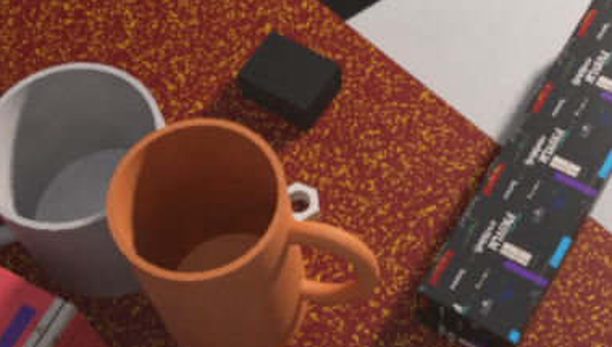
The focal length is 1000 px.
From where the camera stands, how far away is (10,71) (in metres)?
0.567

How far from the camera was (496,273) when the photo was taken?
0.443 m

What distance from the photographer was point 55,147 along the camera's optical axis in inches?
20.13

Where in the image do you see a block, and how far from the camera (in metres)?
[291, 81], 0.522 metres

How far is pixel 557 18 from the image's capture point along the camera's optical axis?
0.555 meters

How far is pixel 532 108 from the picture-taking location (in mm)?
482

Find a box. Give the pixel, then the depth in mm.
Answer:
(548,178), 464 mm

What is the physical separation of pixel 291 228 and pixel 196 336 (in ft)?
0.247

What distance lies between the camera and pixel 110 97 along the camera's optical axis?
486 millimetres

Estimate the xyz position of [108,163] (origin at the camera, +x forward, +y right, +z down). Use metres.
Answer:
(0.528, -0.104, -0.005)

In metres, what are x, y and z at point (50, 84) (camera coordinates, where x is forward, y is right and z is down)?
(0.472, -0.120, -0.042)

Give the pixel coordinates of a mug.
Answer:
(55, 173)

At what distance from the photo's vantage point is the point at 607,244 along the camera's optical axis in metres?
0.489

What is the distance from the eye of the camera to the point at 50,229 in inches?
16.81
